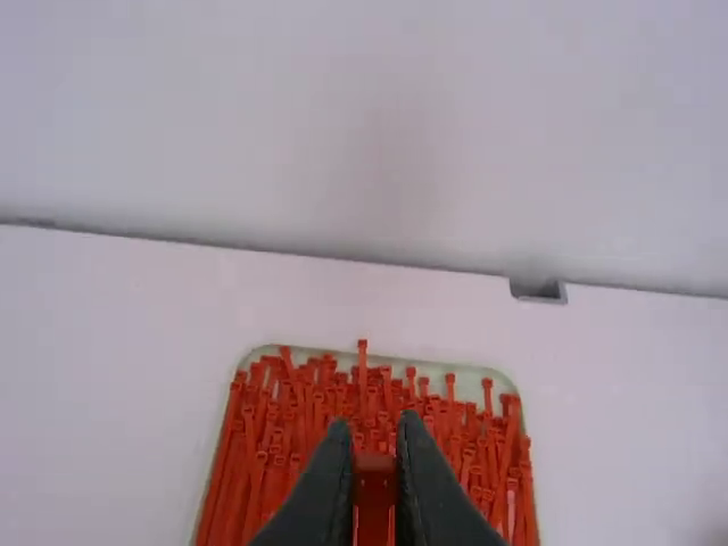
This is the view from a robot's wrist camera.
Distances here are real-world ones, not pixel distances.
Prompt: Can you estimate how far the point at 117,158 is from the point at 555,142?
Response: 41.3 centimetres

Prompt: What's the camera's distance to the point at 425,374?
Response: 41.9 centimetres

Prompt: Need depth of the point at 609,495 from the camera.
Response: 37.6 centimetres

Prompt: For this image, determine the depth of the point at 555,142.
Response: 39.4 centimetres

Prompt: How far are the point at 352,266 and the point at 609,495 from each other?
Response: 32.3 centimetres

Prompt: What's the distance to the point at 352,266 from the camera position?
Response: 49.5 centimetres

